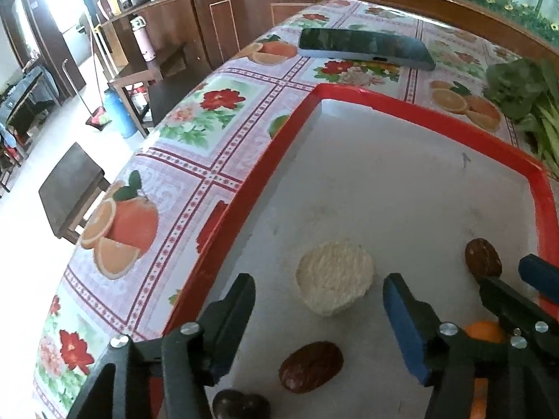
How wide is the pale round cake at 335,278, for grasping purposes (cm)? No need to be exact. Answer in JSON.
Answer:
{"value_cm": 4}
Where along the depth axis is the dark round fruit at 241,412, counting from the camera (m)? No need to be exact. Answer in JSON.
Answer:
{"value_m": 0.08}
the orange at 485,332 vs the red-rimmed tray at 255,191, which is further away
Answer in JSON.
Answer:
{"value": "red-rimmed tray"}
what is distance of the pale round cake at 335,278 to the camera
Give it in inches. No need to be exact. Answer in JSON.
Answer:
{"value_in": 4}
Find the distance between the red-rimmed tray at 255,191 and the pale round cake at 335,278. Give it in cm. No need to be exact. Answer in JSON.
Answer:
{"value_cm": 7}
